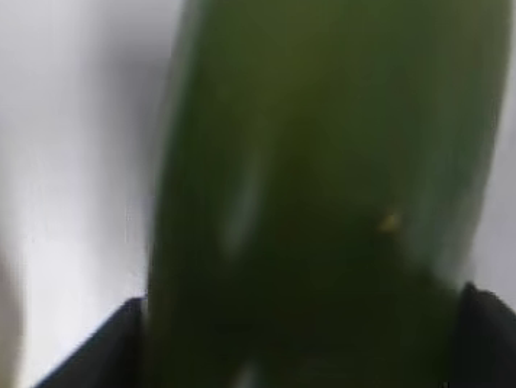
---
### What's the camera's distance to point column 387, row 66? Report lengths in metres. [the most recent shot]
0.087 meters.

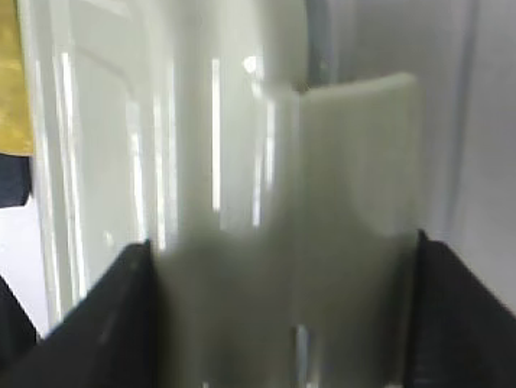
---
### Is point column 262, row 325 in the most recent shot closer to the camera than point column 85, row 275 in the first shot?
Yes.

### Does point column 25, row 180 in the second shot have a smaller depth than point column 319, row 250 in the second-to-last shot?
No.

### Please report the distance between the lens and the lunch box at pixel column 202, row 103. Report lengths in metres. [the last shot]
0.087 meters.

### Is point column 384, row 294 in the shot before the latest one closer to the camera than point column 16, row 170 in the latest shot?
Yes.

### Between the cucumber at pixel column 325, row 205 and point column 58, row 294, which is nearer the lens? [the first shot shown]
The cucumber at pixel column 325, row 205.

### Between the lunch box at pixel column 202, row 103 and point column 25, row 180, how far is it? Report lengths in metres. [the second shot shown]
0.330 meters.

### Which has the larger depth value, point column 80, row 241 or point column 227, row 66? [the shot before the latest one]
Point column 80, row 241.

